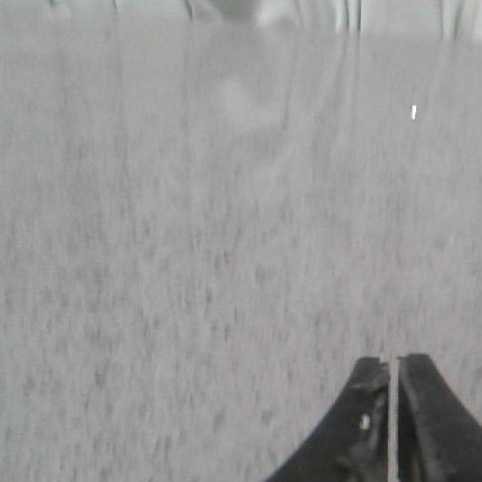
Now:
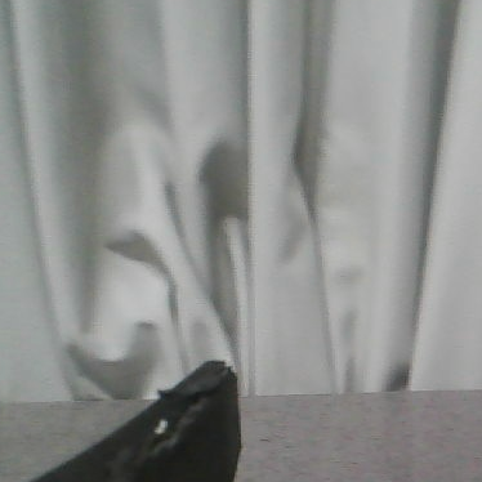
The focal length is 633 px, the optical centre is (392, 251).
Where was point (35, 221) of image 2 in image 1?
out of view
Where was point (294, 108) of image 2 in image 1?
out of view
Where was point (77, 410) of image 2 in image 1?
[192, 19]
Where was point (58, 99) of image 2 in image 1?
out of view
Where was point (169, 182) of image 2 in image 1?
out of view
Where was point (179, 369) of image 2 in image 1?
out of view
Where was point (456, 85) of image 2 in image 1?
out of view
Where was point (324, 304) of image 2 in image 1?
out of view
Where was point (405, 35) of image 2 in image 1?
out of view
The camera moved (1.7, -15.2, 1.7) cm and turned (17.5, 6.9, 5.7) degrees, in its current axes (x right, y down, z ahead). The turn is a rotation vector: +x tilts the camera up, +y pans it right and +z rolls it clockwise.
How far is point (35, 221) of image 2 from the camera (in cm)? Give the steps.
Same point in image 1: out of view, so can't triangulate
Estimated depth ≈ 54.0 cm
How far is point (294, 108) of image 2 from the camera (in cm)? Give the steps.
Same point in image 1: out of view, so can't triangulate
Estimated depth ≈ 55.0 cm
